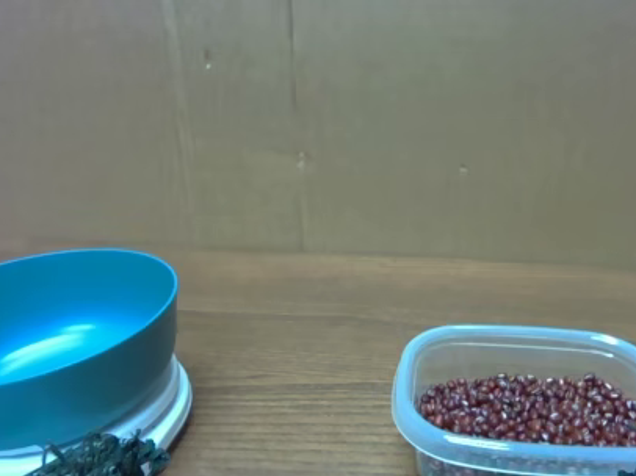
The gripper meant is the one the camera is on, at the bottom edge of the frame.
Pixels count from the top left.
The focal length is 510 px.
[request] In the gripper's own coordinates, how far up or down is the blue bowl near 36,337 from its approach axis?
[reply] down: 0.123 metres
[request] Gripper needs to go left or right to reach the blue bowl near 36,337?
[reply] left
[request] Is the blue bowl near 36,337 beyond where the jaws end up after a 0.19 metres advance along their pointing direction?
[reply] yes
